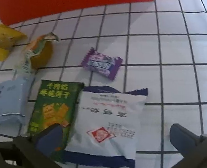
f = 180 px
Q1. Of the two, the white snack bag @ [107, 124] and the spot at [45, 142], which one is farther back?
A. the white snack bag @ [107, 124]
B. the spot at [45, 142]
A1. A.

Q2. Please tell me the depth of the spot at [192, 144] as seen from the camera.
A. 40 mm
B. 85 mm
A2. B.

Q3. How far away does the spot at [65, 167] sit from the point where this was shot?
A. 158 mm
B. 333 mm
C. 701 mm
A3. A.

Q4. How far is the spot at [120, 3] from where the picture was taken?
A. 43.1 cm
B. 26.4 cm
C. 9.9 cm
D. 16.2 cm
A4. B.

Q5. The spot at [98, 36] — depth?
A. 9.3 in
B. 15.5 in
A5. A.

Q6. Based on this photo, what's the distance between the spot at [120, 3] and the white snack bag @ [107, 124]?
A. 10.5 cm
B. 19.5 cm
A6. B.

